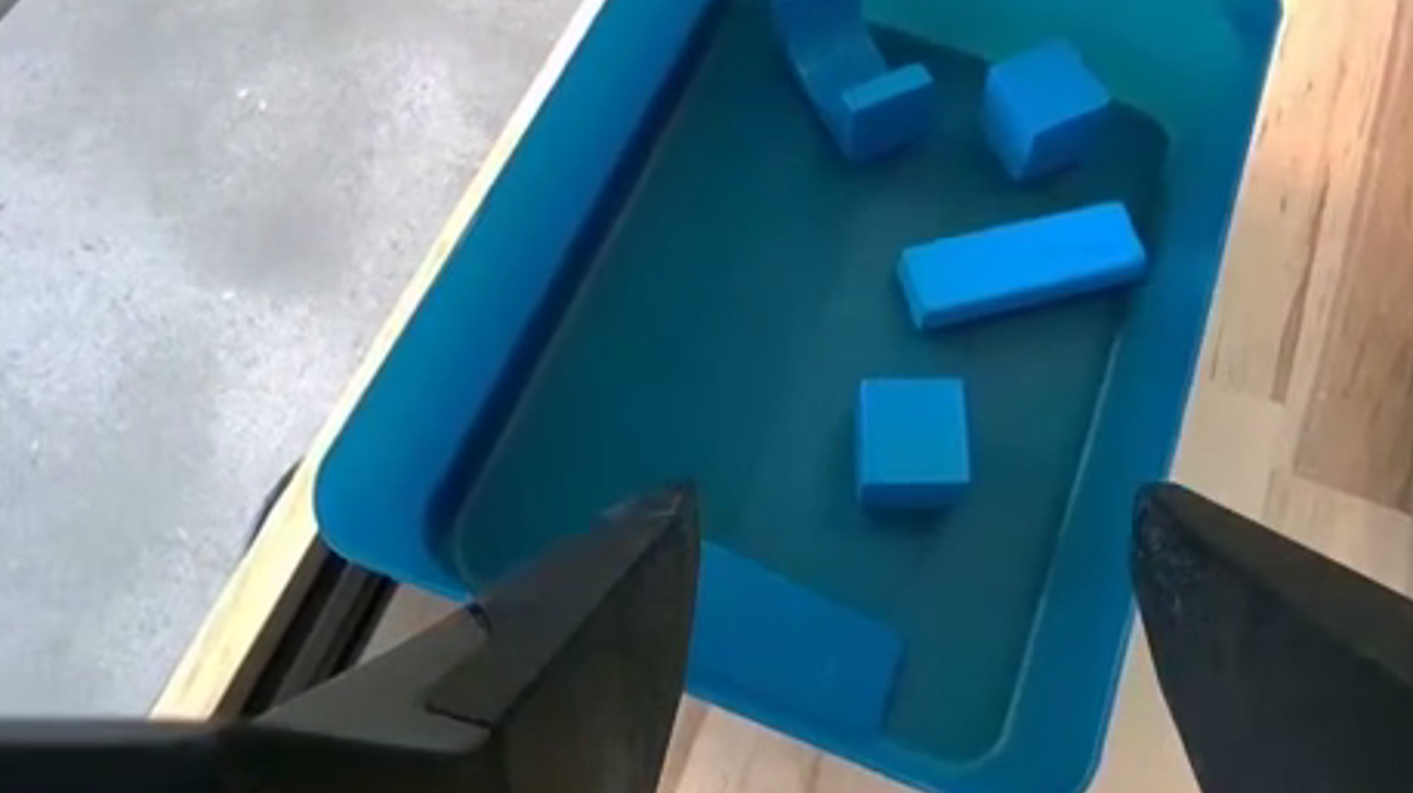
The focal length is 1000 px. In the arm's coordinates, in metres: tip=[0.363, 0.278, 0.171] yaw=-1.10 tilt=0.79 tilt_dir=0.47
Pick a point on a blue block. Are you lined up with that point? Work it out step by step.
Blue block: at (1016, 266)
Spot straight below the gripper: (881, 710)
Offset right in the image: about 0.044 m
Offset up in the image: about 0.130 m
Image right, in the arm's axes = (cos(yaw), sin(yaw)) = (cos(-1.10), sin(-1.10)) = (0.454, -0.891)
Image up, in the arm's axes = (-sin(yaw), cos(yaw)) = (0.891, 0.454)
Move = offset right * image right + offset up * image up = 0.044 * (0.454, -0.891) + 0.130 * (0.891, 0.454) = (0.136, 0.020) m
Goal = tip + move = (0.363, 0.278) + (0.136, 0.020) = (0.499, 0.298) m
Length of the move = sqrt(0.136^2 + 0.020^2) = 0.137 m
Lined up (within 0.02 m)? 0.137 >= 0.02, so no
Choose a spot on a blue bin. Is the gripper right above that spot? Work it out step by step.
Blue bin: at (655, 328)
Spot straight below the gripper: (881, 710)
Offset right in the image: about -0.070 m
Offset up in the image: about 0.114 m
Image right, in the arm's axes = (cos(yaw), sin(yaw)) = (cos(-1.10), sin(-1.10)) = (0.454, -0.891)
Image up, in the arm's axes = (-sin(yaw), cos(yaw)) = (0.891, 0.454)
Move = offset right * image right + offset up * image up = -0.070 * (0.454, -0.891) + 0.114 * (0.891, 0.454) = (0.070, 0.114) m
Goal = tip + move = (0.363, 0.278) + (0.070, 0.114) = (0.433, 0.392) m
Length of the move = sqrt(0.070^2 + 0.114^2) = 0.134 m
Lined up (within 0.02 m)? 0.134 >= 0.02, so no
